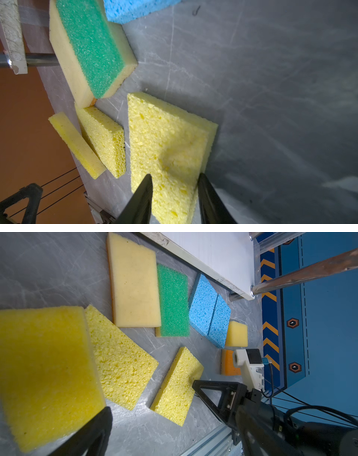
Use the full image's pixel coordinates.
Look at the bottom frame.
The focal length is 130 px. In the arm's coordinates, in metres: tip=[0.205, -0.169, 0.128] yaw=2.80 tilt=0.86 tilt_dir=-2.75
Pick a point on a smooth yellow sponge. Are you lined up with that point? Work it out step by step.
Smooth yellow sponge: pixel (44, 371)
Where the gripper would land if lowered straight down: (123, 386)
Gap right in the image ≈ -0.076 m
Gap up in the image ≈ 0.027 m
Image right, in the arm's axes = (cos(yaw), sin(yaw)) = (cos(2.80), sin(2.80)) = (-0.942, 0.335)
Image up, in the arm's axes = (-sin(yaw), cos(yaw)) = (-0.335, -0.942)
Move = gap right × image right + gap up × image up = -0.076 × (-0.942, 0.335) + 0.027 × (-0.335, -0.942) = (0.063, -0.051) m
Goal = tip + move = (0.205, -0.169) + (0.063, -0.051) = (0.268, -0.220) m
Length of the move = √(0.063² + (-0.051)²) = 0.081 m
Lined up (within 0.02 m)? 0.081 ≥ 0.02, so no
